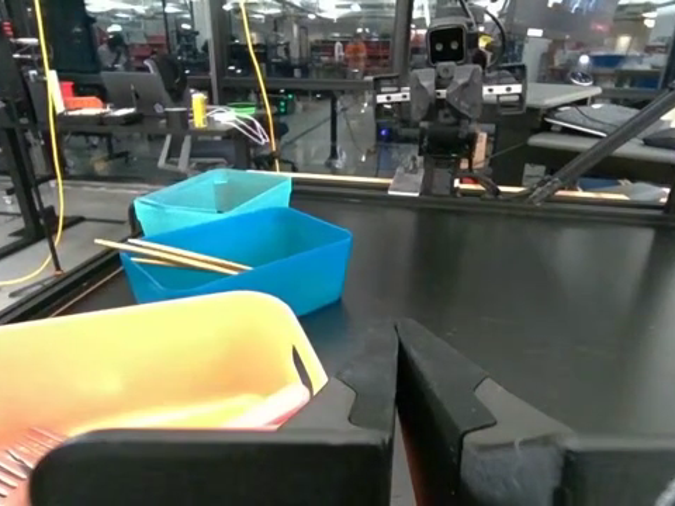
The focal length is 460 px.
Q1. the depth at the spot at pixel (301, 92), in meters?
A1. 3.47 meters

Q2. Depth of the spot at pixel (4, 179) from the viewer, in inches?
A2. 149 inches

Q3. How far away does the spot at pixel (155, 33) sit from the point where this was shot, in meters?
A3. 3.31 meters

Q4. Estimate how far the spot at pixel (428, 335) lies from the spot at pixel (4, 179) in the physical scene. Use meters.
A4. 4.63 meters

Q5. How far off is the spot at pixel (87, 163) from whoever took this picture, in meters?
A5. 3.67 meters

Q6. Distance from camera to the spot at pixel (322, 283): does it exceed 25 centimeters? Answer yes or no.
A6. yes

